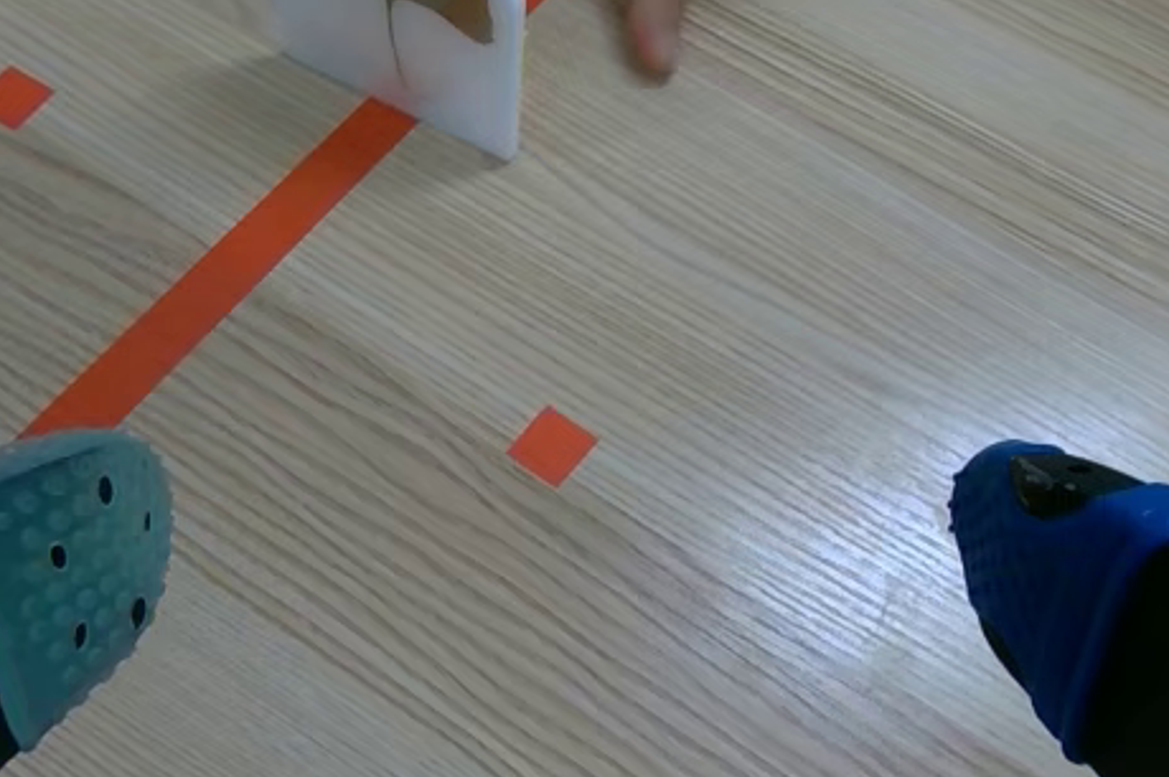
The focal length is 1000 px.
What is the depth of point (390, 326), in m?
0.308
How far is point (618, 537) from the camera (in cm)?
29.0
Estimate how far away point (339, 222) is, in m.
0.321
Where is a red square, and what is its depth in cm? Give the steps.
Pixel: (555, 443)
Edges: (531, 470), (572, 422)
Apparent size = √((572 − 531)² + (470 − 422)²) = 63 px
Physical size ≈ 1.9 cm
Distance = focal length × physical size ÷ apparent size = 1000 × 1.9 ÷ 63 = 30.2 cm
